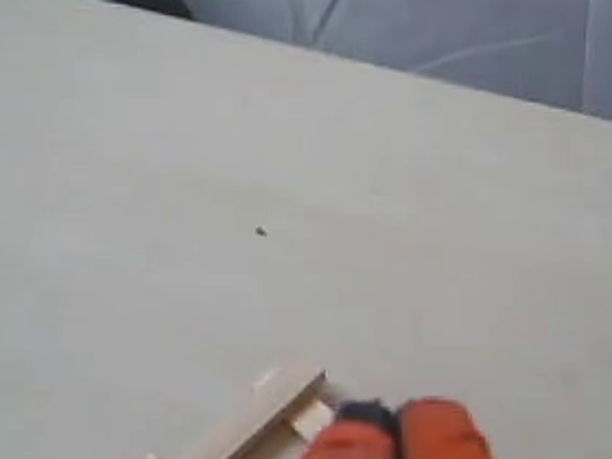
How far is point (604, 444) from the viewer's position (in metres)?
0.491

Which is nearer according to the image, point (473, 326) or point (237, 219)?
point (473, 326)

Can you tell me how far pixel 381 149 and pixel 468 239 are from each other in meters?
0.106

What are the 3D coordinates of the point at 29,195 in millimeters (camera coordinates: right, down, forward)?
(-164, -21, 663)

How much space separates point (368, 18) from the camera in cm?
92.4

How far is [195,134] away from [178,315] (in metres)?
0.174

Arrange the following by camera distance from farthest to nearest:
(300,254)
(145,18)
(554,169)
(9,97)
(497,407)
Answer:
(145,18) → (9,97) → (554,169) → (300,254) → (497,407)

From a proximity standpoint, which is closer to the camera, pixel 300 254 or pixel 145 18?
pixel 300 254

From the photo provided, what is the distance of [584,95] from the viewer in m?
0.844

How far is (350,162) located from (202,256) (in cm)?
12.3

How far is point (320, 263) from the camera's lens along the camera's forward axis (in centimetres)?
60.3

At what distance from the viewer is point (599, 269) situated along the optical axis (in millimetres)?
585

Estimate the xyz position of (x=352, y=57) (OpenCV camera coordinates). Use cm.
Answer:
(4.2, -15.4, 95.9)

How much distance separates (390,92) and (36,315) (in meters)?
0.292

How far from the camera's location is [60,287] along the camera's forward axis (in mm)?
595

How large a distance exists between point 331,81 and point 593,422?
343 millimetres

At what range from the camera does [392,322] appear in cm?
56.2

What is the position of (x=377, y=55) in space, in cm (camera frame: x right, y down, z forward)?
(6.2, -15.3, 94.2)

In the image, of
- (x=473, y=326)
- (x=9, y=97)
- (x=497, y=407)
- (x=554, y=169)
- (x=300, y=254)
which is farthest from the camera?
(x=9, y=97)

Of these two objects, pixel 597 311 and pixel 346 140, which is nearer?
pixel 597 311

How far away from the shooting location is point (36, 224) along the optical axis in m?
0.641

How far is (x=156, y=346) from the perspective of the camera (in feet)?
1.823

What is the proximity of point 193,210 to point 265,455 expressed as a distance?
0.193m
